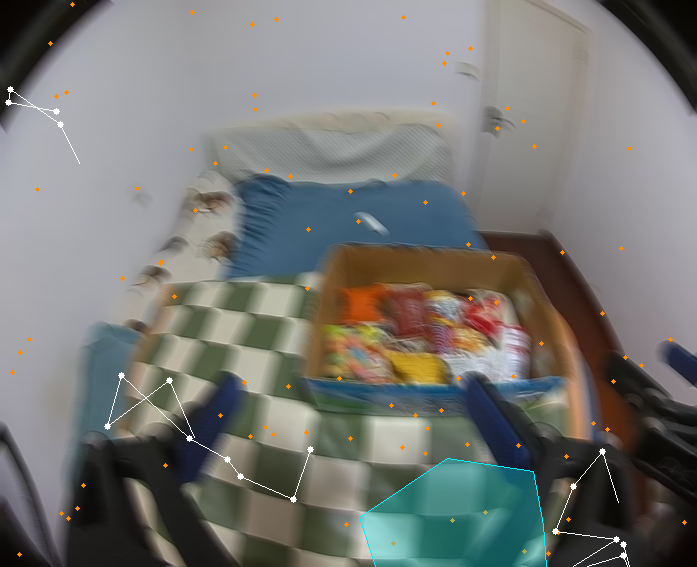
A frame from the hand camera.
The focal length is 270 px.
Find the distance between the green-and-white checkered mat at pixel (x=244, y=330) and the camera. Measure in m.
0.441 m
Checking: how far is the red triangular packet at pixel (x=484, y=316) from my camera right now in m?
0.369 m
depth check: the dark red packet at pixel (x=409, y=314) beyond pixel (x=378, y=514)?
Yes
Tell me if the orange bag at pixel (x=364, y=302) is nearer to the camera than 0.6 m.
Yes
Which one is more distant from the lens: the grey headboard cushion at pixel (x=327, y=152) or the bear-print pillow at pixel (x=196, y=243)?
The grey headboard cushion
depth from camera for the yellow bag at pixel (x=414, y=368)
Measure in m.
0.327 m
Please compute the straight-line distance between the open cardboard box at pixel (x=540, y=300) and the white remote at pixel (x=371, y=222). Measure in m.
0.993 m
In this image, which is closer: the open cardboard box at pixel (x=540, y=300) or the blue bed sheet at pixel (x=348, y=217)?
The open cardboard box
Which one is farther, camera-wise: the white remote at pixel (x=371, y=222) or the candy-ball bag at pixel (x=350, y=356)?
The white remote
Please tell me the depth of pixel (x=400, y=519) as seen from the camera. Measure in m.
0.246 m
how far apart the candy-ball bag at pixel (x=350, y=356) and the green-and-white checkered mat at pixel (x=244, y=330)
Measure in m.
0.203 m
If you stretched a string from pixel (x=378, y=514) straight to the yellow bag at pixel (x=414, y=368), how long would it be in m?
0.203 m
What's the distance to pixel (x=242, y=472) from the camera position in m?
0.288 m
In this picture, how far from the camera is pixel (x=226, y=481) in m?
0.278 m
